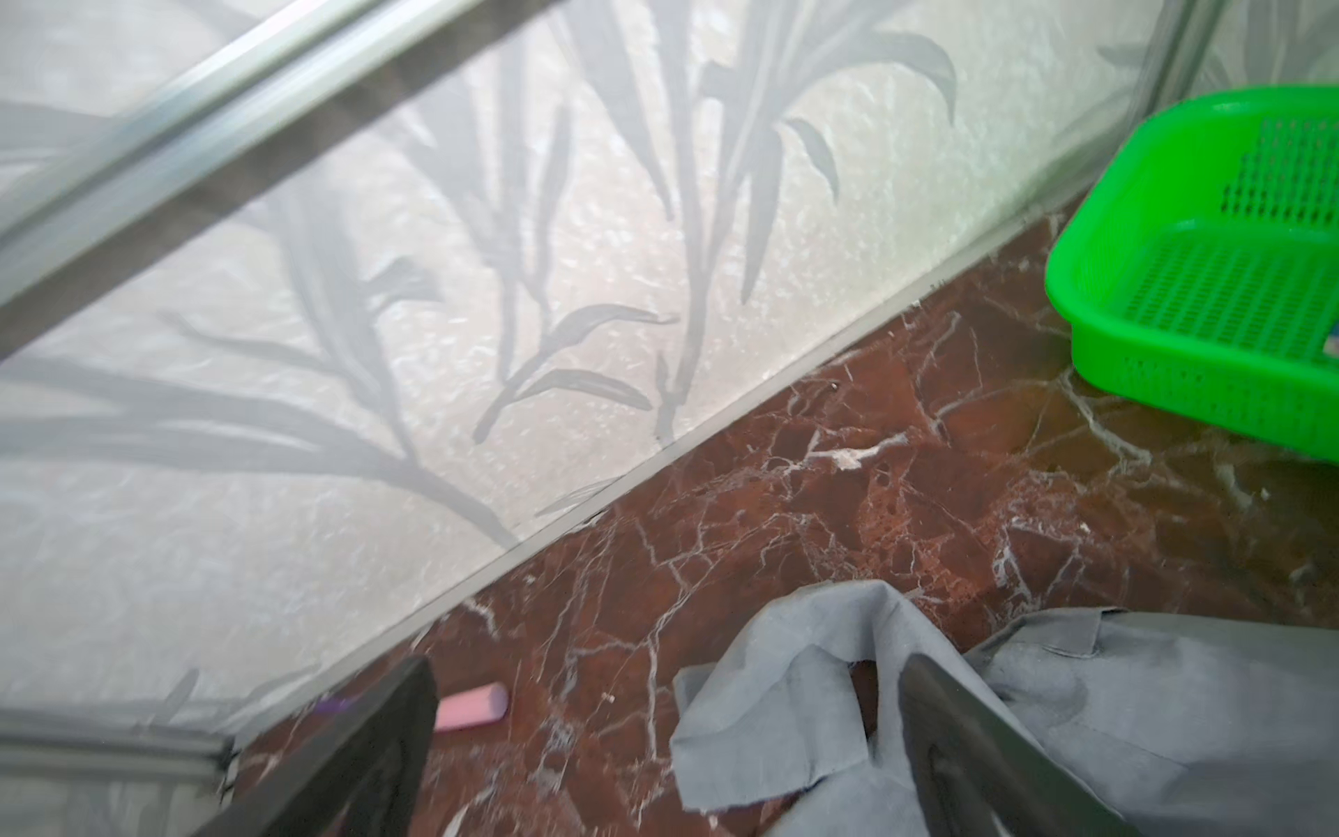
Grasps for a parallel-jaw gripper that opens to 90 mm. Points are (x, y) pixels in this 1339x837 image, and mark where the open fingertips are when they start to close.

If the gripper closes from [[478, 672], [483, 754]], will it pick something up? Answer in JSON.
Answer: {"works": true}

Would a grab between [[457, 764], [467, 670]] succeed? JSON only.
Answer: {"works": true}

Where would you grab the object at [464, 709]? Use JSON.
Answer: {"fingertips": [[477, 741], [483, 681]]}

